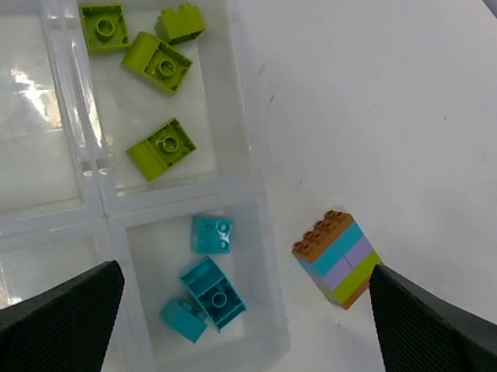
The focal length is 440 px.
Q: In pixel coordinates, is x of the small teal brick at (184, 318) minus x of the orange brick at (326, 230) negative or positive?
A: negative
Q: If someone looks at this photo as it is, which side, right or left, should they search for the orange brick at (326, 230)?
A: right
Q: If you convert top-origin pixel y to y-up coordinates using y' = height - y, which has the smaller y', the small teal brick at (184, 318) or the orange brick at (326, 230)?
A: the small teal brick
